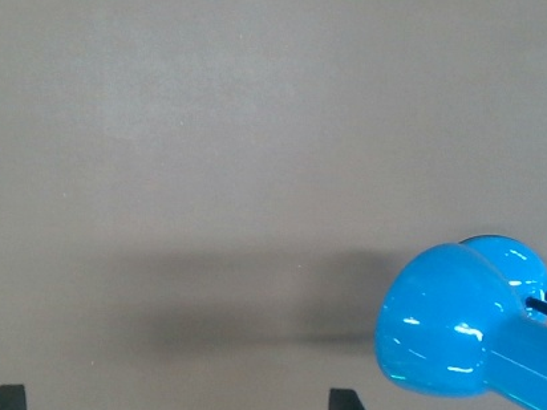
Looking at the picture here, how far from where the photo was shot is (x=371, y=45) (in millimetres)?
563

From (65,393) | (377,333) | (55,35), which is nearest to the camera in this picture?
(377,333)

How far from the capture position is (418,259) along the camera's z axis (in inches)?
14.90

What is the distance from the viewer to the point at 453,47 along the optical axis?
575mm

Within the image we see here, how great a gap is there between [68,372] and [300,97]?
0.40 meters

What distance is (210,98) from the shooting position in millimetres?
546

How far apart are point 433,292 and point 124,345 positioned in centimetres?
35.5

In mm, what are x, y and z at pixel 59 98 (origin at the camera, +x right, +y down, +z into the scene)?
(-227, -113, 525)

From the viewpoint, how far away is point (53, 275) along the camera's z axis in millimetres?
542

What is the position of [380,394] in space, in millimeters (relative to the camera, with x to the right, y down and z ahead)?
(122, 220, 606)

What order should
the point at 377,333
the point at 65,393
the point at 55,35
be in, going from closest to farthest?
the point at 377,333
the point at 55,35
the point at 65,393

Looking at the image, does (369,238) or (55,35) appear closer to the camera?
(55,35)

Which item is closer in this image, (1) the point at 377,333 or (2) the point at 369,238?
(1) the point at 377,333

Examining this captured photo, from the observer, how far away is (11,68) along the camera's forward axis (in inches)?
20.29

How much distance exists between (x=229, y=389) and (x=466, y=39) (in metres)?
0.47

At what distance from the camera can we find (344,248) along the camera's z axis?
583 mm

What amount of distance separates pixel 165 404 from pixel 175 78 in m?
0.36

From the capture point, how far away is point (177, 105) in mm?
542

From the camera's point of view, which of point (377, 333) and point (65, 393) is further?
point (65, 393)

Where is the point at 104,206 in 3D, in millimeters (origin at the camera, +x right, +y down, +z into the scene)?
(-184, 1, 542)

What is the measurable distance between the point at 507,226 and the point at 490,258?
44 mm

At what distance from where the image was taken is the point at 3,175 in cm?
52.5

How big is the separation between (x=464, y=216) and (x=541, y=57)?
19.0 cm
